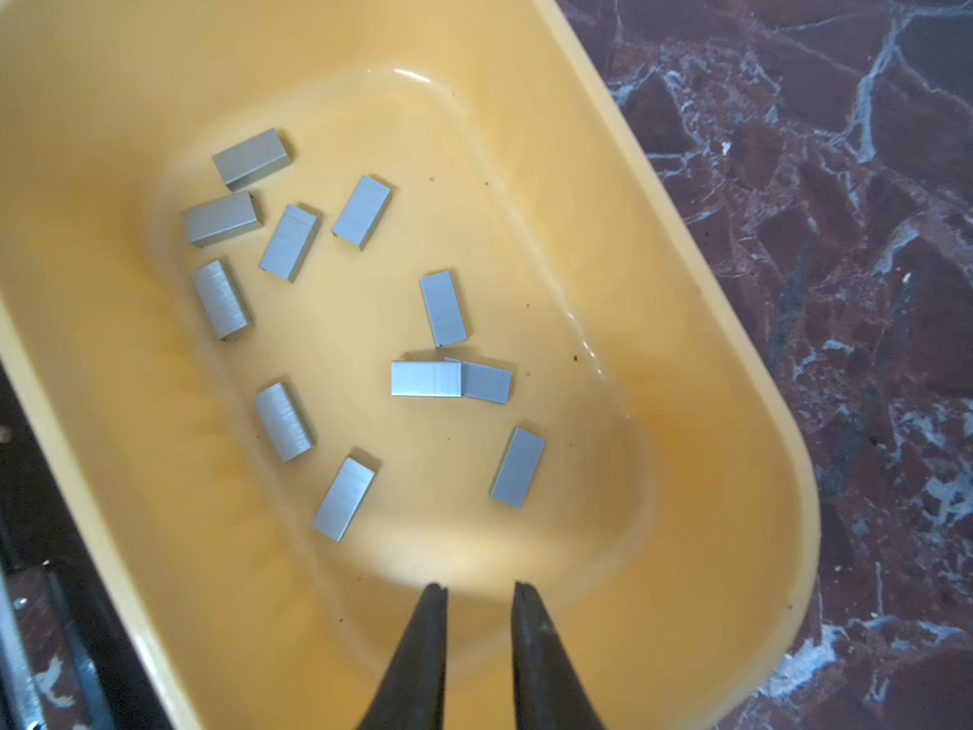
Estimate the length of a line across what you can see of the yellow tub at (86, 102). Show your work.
Real size: about 19.0 cm
Opposite edges: (5, 364), (761, 364)
Size in the image = 761 - 5 = 756 px
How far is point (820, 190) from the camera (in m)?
0.194
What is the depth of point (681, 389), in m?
0.139
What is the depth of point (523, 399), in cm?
16.9
